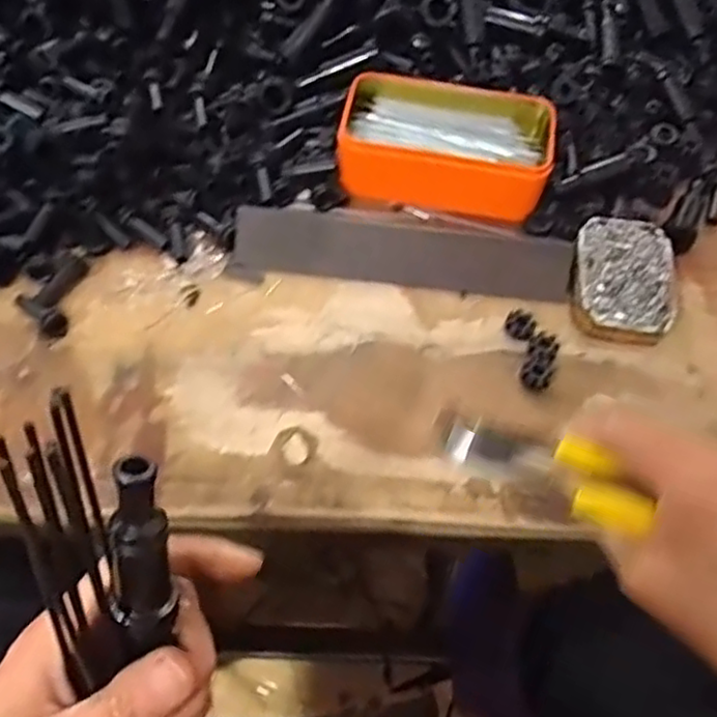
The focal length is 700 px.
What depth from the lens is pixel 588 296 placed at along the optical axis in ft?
1.436

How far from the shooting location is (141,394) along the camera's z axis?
1.359 ft

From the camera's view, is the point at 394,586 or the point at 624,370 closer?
the point at 624,370

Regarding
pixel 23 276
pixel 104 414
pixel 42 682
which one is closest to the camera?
pixel 42 682

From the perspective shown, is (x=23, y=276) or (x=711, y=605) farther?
(x=23, y=276)

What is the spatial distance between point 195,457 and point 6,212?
0.650 feet

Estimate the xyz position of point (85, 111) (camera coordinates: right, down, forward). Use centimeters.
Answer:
(-18.0, -16.3, 46.3)

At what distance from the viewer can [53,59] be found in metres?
0.480

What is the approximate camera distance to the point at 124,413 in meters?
0.407

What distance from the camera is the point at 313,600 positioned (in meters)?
1.022

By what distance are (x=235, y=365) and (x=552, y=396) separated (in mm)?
194

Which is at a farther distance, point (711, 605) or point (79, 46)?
point (79, 46)

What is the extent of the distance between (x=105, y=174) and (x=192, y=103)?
0.090 meters

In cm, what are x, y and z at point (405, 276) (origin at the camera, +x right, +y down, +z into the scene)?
(3.2, -5.6, 47.6)

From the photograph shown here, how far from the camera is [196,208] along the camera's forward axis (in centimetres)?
47.1

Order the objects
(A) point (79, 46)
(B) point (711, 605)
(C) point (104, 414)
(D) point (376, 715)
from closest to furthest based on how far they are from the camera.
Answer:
(B) point (711, 605) → (C) point (104, 414) → (A) point (79, 46) → (D) point (376, 715)

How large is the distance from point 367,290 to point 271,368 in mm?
83

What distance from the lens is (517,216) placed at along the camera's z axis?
0.490 m

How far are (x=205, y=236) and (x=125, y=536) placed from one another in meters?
0.278

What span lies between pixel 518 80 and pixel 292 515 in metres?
0.344

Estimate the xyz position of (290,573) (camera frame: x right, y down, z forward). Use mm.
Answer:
(-99, 314, 1027)

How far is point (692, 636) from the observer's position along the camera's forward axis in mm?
284

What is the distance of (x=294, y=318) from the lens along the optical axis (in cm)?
44.7
